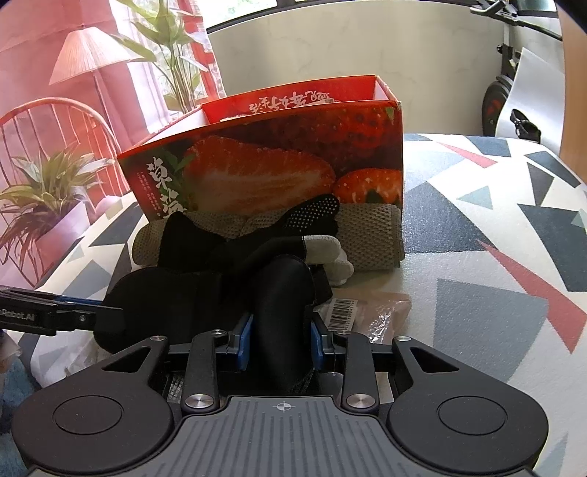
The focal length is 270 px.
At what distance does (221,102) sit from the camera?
0.418m

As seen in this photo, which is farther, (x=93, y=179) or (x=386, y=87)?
(x=93, y=179)

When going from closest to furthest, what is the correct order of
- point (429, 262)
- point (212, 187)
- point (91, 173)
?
point (429, 262) < point (212, 187) < point (91, 173)

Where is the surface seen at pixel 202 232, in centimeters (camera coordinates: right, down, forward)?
(-7.5, -2.4, 25.7)

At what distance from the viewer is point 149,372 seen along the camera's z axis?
65mm

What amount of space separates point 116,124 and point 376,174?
60.2 cm

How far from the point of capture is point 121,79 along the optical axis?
47.8 centimetres

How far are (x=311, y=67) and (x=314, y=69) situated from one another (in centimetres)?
2.6

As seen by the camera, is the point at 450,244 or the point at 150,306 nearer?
the point at 150,306

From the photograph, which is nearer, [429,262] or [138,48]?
[429,262]

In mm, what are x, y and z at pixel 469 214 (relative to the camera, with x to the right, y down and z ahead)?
(209, -47, 249)

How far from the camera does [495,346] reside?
0.462 ft

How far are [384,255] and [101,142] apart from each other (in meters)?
0.612

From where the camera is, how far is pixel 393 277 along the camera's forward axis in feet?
0.707

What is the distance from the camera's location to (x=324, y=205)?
0.775 ft

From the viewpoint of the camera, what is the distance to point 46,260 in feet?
1.280

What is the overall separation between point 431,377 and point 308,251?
0.358 feet

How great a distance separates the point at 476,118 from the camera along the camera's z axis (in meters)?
1.225

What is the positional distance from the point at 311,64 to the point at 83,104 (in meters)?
1.368

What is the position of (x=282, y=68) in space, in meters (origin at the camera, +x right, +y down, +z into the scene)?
(0.012, -1.144, 1.377)

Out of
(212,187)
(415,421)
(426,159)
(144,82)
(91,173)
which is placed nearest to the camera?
(415,421)

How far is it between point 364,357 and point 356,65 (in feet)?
5.590

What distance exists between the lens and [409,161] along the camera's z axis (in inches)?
14.49
